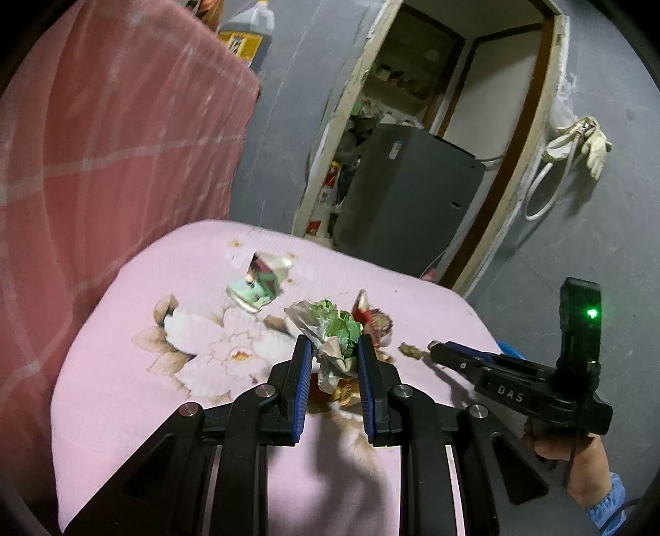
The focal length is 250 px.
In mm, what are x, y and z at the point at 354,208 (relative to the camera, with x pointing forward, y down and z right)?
(1382, -390, 131)

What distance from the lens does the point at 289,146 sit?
60.4 centimetres

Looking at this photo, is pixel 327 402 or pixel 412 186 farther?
pixel 412 186

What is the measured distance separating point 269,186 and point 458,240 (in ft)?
3.270

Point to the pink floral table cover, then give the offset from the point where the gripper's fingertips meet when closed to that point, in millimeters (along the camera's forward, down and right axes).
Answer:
(123,370), offset (-27, 20, -122)

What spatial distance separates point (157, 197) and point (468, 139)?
167.3 centimetres

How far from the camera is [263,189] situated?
0.658m

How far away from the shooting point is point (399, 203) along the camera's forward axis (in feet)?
3.602

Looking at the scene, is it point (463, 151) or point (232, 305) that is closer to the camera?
point (232, 305)

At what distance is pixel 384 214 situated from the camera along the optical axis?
112.1 cm

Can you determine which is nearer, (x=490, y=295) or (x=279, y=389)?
(x=279, y=389)

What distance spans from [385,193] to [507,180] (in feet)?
1.803

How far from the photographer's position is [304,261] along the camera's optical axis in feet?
0.972

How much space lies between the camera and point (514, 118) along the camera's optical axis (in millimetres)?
864

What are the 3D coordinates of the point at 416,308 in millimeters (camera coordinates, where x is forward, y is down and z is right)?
(303, 38, 106)

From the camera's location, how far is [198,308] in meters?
0.168

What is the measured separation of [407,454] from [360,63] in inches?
30.08

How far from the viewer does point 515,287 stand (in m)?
0.812
